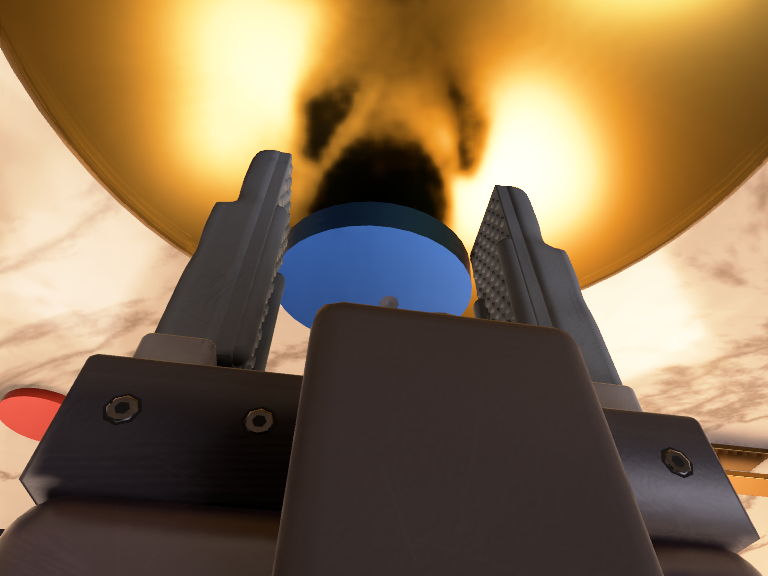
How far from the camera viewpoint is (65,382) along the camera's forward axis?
289mm

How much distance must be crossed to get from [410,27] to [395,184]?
4.9cm

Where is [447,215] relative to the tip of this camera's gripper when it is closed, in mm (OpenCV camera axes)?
(21, -1, 22)

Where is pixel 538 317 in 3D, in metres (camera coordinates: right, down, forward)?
(0.033, 0.006, 0.109)

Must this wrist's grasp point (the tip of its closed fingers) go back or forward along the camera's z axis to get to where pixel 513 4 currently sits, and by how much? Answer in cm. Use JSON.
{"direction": "back", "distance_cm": 2.3}

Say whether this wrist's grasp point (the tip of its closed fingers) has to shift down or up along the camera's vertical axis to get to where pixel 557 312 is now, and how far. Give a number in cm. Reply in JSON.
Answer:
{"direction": "down", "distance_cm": 3.0}

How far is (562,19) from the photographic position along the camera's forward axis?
13.6 centimetres

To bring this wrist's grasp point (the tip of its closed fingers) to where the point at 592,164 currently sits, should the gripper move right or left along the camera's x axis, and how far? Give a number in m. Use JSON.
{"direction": "right", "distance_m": 0.067}

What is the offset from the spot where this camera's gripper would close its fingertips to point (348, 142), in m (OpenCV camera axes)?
(-0.013, -0.022, 0.004)

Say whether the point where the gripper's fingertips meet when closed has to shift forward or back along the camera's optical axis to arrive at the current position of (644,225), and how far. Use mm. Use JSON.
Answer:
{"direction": "forward", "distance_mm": 25}

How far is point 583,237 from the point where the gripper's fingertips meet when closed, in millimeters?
78

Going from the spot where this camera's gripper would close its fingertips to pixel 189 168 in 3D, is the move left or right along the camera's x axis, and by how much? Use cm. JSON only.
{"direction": "left", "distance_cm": 6.6}

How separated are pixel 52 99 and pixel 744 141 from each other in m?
0.215

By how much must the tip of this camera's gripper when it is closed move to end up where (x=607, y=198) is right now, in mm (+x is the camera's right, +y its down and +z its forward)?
(76, -6, 17)

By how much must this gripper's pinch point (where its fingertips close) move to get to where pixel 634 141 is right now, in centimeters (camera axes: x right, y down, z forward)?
(7.8, -2.2, 0.3)

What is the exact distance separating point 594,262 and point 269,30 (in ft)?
0.455

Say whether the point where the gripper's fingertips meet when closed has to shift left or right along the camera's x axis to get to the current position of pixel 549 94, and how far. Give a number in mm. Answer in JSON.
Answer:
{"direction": "right", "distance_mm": 48}

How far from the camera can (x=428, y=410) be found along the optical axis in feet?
0.156

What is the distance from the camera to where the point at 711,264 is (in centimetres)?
22.6

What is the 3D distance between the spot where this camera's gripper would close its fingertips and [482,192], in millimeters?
37
